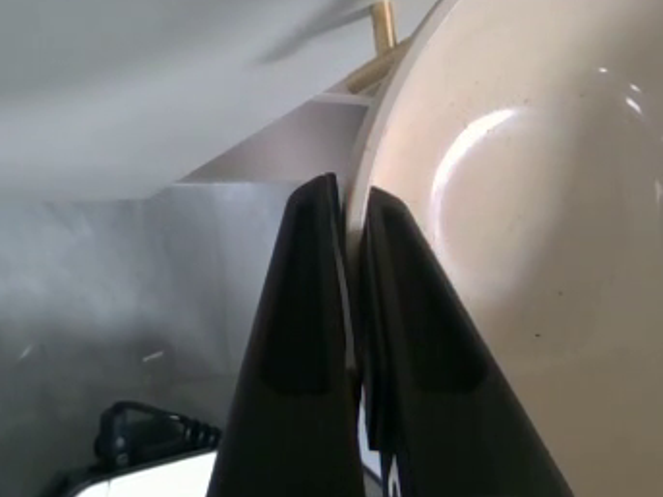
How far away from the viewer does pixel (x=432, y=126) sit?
0.149 m

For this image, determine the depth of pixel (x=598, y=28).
0.153 m

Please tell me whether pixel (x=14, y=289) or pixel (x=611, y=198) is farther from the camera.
pixel (x=14, y=289)

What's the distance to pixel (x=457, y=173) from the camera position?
0.162 m

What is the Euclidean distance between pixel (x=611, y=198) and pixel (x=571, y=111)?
0.027 m

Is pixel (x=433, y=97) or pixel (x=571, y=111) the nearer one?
pixel (x=433, y=97)

